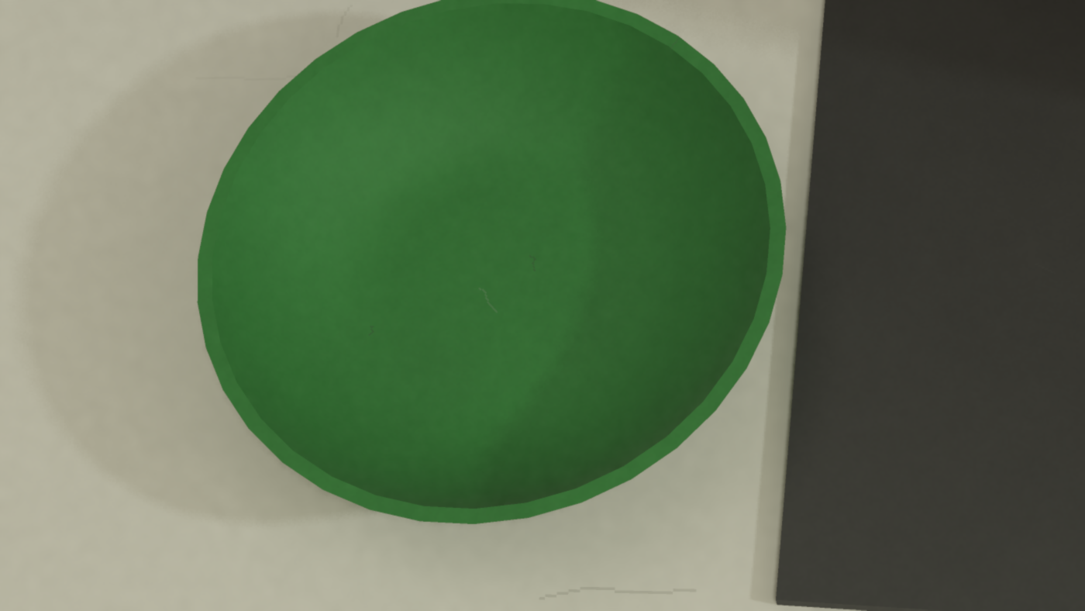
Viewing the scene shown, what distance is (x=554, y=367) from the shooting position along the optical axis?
45.7cm

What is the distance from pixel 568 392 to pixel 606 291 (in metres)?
0.023

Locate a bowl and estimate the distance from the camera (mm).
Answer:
[490, 258], 470 mm

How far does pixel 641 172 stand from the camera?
47.1cm

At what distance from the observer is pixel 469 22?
47.4 cm

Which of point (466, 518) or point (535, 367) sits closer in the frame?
point (466, 518)

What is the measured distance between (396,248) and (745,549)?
0.314ft

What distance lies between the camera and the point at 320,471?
433 mm

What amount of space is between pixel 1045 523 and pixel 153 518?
0.172 meters

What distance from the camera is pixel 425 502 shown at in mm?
429

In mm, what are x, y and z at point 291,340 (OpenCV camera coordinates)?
(-50, 7, 461)

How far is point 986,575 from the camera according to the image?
426mm

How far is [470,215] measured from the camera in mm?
475

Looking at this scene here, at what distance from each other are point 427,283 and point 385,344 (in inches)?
0.61

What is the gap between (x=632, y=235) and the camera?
1.533 ft

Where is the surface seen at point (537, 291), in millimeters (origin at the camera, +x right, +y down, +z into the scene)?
(-1, -3, 465)

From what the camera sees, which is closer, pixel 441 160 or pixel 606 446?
pixel 606 446
